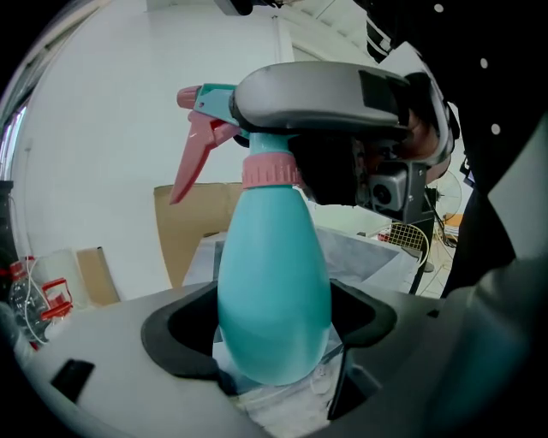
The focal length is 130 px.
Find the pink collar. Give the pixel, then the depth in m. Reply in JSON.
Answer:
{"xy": [269, 170], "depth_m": 0.071}

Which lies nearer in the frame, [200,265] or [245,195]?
[245,195]

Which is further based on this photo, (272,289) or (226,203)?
(226,203)

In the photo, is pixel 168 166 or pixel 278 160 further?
pixel 168 166

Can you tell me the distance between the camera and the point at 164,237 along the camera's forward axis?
1.465 feet

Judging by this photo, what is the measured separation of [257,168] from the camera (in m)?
0.082

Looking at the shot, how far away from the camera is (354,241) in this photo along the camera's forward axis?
1.193ft

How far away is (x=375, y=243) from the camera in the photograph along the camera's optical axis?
0.303m

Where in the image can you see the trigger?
(193, 157)

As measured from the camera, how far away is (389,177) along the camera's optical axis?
0.081 m

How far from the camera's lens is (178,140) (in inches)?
16.92

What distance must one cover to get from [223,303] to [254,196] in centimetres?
7.1

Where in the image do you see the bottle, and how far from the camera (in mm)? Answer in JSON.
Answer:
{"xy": [275, 291], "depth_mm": 61}

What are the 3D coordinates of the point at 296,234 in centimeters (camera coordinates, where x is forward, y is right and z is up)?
(7.1, 1.2, -1.0)

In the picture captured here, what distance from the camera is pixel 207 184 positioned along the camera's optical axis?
500 millimetres

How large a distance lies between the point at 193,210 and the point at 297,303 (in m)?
0.554

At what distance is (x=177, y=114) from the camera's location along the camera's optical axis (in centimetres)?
40.0

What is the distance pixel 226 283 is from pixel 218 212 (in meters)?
0.503

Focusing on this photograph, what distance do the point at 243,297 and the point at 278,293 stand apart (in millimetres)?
20

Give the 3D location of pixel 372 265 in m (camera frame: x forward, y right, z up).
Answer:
(0.298, 0.271, -0.135)
